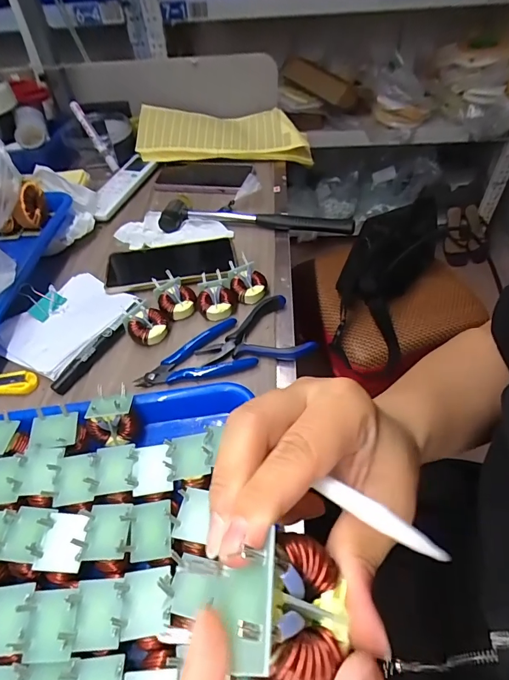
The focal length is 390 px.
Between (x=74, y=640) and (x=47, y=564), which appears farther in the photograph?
(x=47, y=564)

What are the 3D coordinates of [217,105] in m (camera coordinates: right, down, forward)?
(-0.073, -0.463, 0.777)

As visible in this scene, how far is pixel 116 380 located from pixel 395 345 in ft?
1.531

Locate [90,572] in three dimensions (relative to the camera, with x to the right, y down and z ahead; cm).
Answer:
(-10.9, 15.4, 26.1)

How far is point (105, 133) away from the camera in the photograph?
0.719 metres

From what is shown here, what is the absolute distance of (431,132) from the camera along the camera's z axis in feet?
4.303

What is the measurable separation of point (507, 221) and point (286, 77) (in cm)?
95.2

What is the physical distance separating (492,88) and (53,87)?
4.302 feet

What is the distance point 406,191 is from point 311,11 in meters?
0.659

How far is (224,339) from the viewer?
419mm

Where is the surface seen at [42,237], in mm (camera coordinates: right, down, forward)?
(-274, -132, 508)

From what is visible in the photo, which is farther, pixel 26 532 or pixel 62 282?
pixel 62 282

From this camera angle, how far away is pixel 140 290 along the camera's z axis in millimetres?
484

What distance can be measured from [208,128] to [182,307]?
0.465m

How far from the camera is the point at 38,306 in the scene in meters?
0.457

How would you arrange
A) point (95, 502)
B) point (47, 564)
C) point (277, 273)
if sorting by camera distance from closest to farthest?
point (47, 564) < point (95, 502) < point (277, 273)

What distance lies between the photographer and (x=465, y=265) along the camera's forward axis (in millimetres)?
1546

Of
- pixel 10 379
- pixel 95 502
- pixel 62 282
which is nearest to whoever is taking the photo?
pixel 95 502

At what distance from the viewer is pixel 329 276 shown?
2.499 ft

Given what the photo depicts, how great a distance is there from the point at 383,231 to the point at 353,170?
102.8 cm

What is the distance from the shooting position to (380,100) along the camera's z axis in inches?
49.61

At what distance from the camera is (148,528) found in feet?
0.888

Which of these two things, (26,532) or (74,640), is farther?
(26,532)
